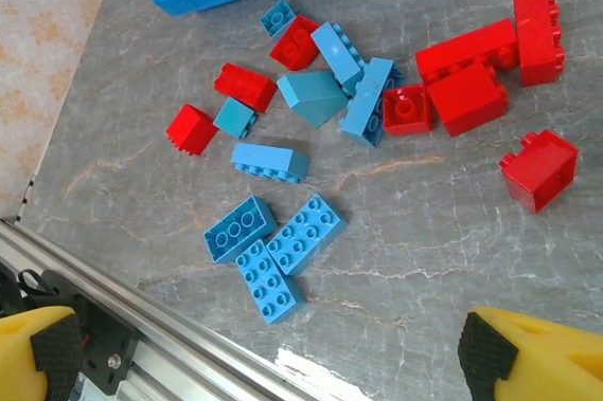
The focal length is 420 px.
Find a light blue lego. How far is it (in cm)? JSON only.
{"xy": [317, 225], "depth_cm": 32.8}
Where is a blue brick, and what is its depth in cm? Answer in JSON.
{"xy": [250, 221], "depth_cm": 37.0}
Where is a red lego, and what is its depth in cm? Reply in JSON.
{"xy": [535, 8], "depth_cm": 26.8}
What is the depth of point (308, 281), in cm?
33.9
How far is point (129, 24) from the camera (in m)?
0.598
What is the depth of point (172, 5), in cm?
48.7
